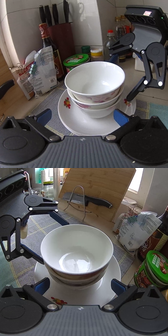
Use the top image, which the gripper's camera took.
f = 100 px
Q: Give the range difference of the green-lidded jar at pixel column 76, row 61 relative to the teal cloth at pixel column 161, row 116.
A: About 17 cm.
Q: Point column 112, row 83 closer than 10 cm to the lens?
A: No.
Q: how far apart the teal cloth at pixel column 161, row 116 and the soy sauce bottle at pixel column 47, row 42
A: About 43 cm.
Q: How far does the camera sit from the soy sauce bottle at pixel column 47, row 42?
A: About 32 cm.
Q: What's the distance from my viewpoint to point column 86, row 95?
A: About 14 cm.
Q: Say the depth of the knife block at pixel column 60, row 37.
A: About 36 cm.
